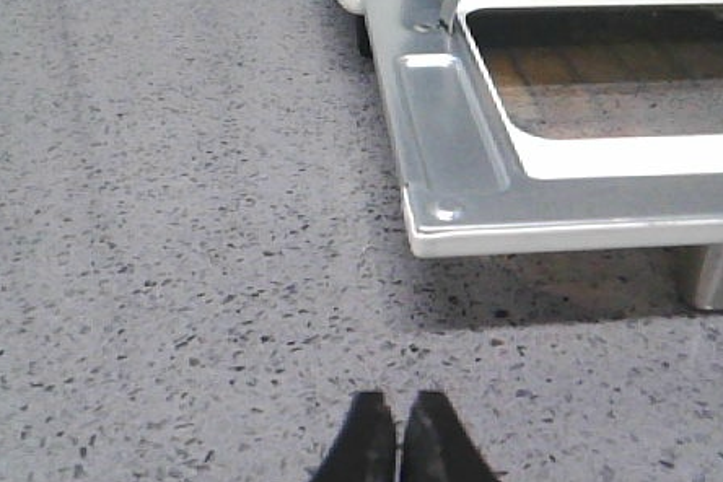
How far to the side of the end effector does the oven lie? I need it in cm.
right by 6.3 centimetres
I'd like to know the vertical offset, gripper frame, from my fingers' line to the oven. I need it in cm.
up by 0.5 centimetres
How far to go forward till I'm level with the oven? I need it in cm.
17.9 centimetres
